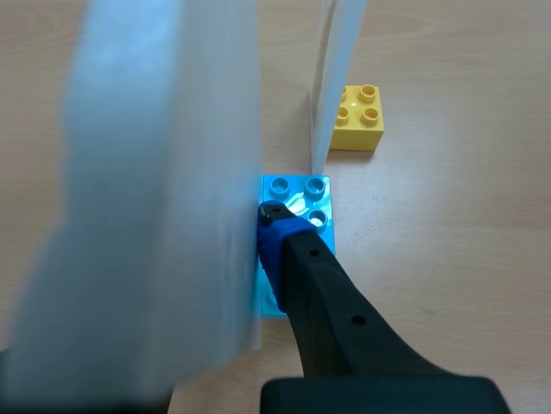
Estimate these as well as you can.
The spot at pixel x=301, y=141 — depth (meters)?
0.214

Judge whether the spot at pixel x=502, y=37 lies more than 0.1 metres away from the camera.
Yes.

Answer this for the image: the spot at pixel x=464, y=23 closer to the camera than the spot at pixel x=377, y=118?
No.

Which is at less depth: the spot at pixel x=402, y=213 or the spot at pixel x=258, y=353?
spot at pixel x=258, y=353

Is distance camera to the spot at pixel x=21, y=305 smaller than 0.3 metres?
Yes.

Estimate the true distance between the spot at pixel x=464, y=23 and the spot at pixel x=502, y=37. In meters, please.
0.030

